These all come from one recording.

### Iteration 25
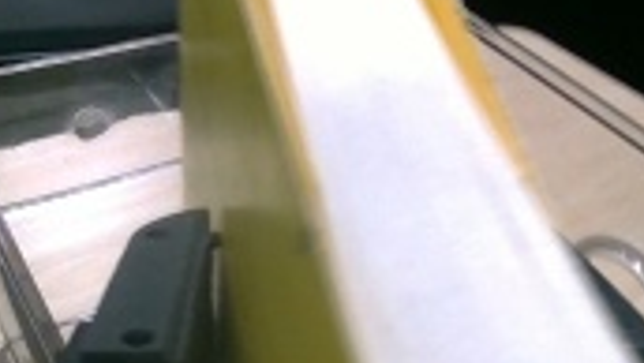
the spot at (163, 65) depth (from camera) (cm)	24
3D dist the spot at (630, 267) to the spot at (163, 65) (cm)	14

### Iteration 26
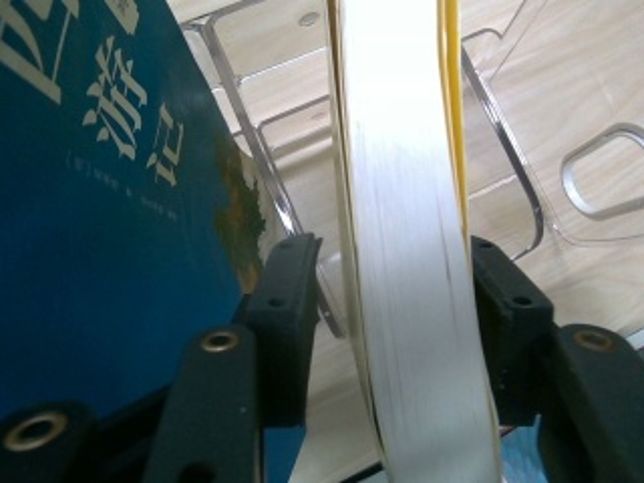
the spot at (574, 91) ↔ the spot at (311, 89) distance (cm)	19
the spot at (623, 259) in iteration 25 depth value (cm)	23
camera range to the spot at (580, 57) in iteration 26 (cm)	31

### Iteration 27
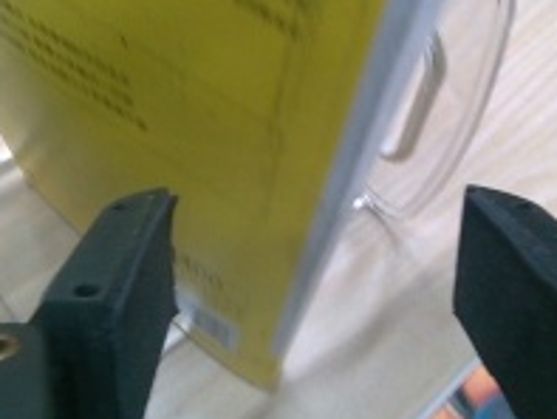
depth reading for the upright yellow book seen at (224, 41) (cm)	11
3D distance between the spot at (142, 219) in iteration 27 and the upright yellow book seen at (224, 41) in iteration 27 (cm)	4
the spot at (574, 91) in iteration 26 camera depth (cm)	30
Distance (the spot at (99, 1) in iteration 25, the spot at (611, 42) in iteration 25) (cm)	74
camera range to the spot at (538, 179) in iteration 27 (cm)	31
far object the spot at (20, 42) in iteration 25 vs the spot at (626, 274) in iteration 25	spot at (20, 42) in iteration 25
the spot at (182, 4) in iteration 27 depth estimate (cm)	11
